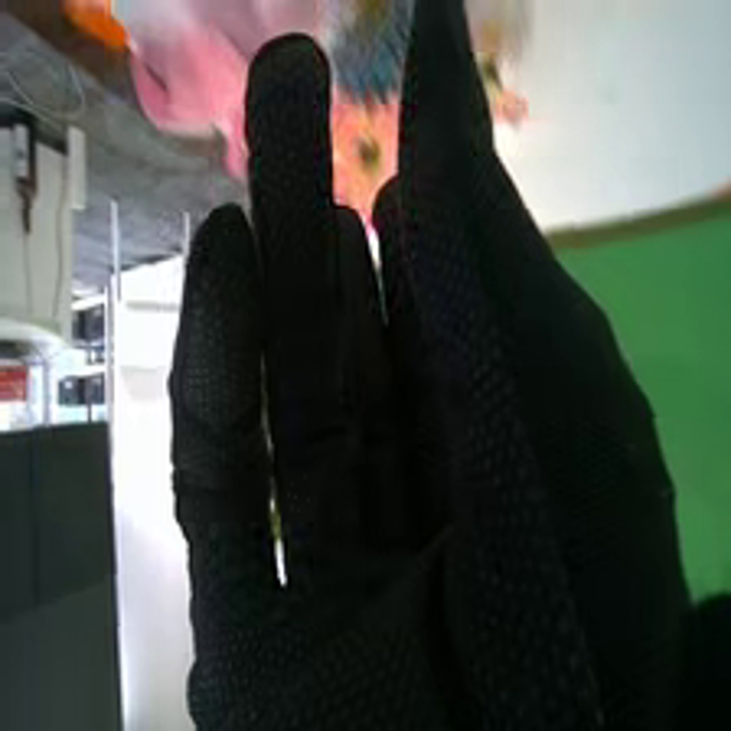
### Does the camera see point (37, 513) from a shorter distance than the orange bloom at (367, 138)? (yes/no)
No.

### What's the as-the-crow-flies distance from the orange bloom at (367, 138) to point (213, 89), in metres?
0.07 m.

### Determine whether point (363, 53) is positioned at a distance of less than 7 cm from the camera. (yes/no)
No.

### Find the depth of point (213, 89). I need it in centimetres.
15 cm.

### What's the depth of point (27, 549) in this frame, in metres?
0.52 m.

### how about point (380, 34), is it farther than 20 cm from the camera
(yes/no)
No.

